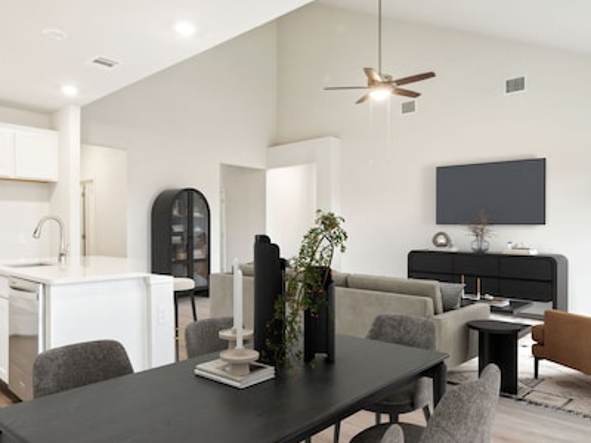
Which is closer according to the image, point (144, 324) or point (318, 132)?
point (144, 324)

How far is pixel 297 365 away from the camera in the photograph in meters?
1.76

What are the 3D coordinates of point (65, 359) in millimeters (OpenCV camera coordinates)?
(-864, 519, 1779)

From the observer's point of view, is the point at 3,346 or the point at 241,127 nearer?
the point at 3,346

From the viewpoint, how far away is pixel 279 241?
9.73 meters

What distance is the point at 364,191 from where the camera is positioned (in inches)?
327

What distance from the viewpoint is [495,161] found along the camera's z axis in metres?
6.88

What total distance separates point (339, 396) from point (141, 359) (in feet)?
7.86

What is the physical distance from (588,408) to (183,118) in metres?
6.55

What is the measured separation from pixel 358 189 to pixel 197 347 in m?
6.46

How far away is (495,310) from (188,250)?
438cm

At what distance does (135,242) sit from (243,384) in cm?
592

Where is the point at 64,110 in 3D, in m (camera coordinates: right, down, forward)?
(-2.82, -1.36, 5.80)

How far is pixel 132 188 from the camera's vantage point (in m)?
7.06

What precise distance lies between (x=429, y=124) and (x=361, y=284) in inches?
167

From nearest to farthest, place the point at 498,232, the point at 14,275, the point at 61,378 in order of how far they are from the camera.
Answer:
the point at 61,378, the point at 14,275, the point at 498,232

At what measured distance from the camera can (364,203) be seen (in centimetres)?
828

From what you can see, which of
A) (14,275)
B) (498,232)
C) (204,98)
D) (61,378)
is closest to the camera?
(61,378)

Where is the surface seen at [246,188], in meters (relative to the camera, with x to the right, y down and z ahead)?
(-0.98, -0.65, 9.42)

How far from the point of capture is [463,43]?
23.5 feet

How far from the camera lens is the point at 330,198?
8.53m

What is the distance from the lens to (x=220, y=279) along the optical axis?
201 inches

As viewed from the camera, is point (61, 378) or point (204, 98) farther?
point (204, 98)
